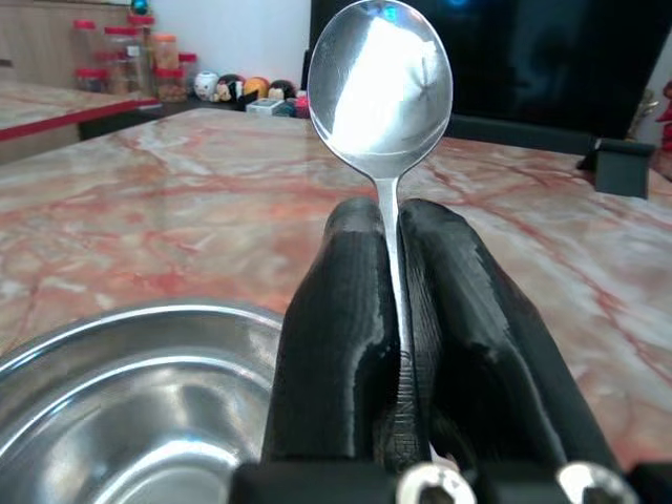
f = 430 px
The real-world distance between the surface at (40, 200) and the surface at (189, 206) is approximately 14.6 cm.
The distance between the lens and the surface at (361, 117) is 12.1 cm.
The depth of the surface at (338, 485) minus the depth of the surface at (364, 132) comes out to -6.8 cm.
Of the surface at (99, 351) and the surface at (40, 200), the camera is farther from the surface at (40, 200).
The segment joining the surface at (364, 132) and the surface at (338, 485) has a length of 9.3 cm.
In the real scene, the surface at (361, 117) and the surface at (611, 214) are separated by 45.9 cm, point to point.
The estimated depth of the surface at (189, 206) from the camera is 41.5 cm.
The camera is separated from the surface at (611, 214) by 46.9 cm.
